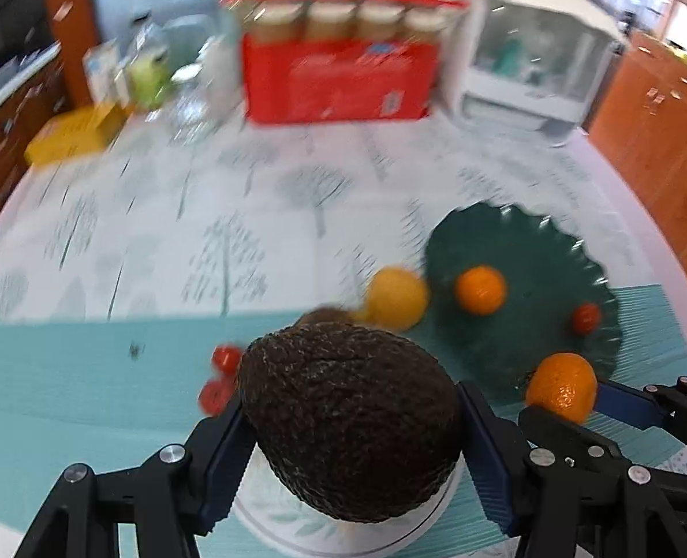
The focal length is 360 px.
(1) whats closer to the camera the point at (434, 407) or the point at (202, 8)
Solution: The point at (434, 407)
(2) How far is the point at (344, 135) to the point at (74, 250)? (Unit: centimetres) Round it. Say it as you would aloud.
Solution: Forty centimetres
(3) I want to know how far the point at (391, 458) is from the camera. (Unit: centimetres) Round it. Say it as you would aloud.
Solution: Eight centimetres
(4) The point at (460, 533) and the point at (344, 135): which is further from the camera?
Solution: The point at (344, 135)
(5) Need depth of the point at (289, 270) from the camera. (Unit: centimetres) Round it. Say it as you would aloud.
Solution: Thirty-five centimetres
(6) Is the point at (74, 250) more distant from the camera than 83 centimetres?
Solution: No
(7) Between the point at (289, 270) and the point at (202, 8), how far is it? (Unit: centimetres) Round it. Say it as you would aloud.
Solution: Fifty-five centimetres
